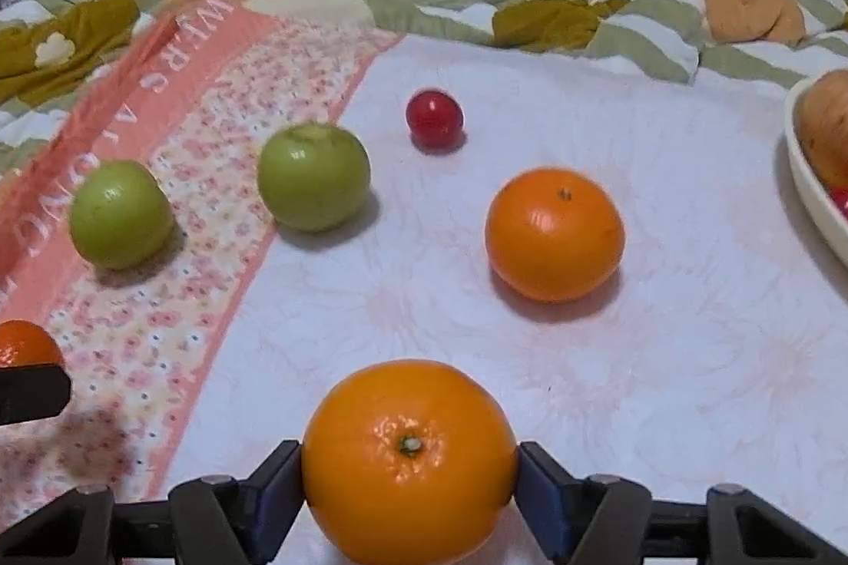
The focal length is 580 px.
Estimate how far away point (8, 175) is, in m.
0.657
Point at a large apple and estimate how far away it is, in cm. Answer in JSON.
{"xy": [312, 169], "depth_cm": 24.1}
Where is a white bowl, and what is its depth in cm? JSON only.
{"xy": [845, 245], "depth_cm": 21.2}
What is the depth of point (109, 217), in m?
0.244
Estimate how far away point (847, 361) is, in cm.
20.7
